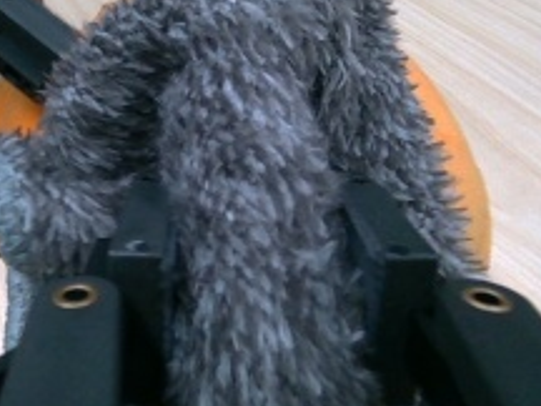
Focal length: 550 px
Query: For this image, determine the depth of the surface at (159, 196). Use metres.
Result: Looks like 0.080 m.
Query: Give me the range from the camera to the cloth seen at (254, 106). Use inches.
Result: Around 3.0 in.
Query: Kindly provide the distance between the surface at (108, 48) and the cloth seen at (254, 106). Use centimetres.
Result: That's roughly 2.8 cm.
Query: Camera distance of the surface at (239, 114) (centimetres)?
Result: About 7.6 cm.
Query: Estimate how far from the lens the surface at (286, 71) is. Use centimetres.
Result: 8.2 cm.
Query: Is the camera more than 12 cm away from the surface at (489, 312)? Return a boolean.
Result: False
